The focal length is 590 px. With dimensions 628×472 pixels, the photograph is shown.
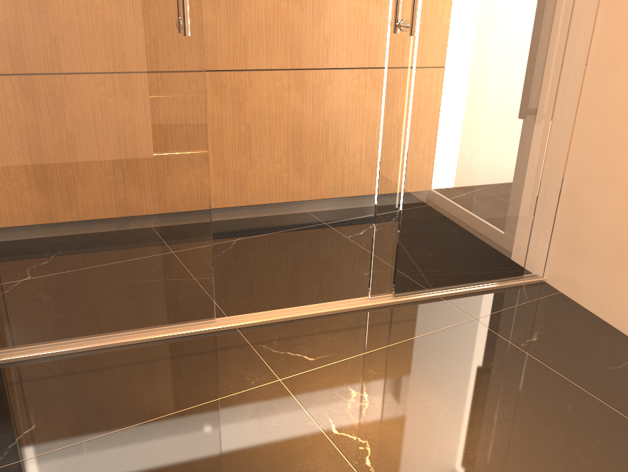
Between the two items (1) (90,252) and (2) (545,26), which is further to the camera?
(2) (545,26)

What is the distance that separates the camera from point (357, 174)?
3.92m

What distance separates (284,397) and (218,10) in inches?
85.5

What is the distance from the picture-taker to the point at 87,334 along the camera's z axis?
241 centimetres

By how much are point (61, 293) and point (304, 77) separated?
1955mm

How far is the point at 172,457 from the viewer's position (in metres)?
1.86

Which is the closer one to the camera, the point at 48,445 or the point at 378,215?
the point at 48,445

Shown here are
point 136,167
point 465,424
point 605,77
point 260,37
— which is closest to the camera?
point 465,424

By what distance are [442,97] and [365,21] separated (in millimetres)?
1278

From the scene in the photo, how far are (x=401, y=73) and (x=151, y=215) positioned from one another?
3.82 feet

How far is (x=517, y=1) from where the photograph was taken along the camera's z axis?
2.46 m

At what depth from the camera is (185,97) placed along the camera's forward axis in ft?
7.18

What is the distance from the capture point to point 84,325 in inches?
94.0

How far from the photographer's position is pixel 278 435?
1970 mm

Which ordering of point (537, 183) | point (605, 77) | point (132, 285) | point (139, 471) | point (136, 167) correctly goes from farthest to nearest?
point (537, 183) > point (605, 77) > point (132, 285) > point (136, 167) > point (139, 471)

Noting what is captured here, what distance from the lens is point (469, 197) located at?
2748 millimetres

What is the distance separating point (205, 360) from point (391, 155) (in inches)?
45.9

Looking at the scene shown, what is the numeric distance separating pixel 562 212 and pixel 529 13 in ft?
3.21

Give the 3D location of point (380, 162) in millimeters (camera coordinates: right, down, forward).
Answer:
(288, -318, 2560)

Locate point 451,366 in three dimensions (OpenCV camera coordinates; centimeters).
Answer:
(55, 52, 237)

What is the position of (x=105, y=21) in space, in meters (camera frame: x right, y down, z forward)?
(-0.71, -0.73, 2.01)

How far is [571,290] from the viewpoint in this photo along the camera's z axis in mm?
2931
